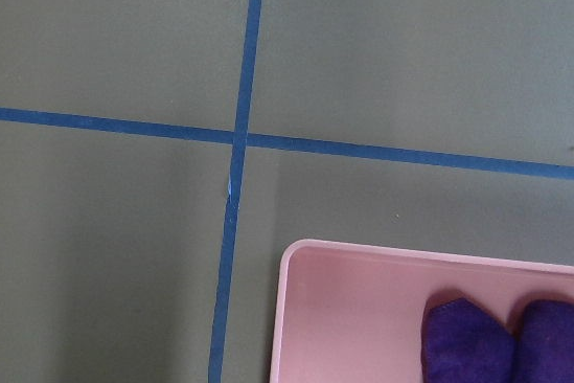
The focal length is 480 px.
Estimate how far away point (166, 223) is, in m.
0.373
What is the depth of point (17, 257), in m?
0.371
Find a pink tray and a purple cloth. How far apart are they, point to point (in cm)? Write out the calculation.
Pink tray: at (345, 378), depth ≈ 36.2 cm
Purple cloth: at (467, 346), depth ≈ 34.0 cm
Gap in the image plane ≈ 8.7 cm
Depth gap = 36.2 - 34.0 = 2.2 cm
Straight-line distance = √(gap in the image plane² + depth gap²) = √(8.7² + 2.2²) = 9.0 cm
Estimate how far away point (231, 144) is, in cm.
37.8
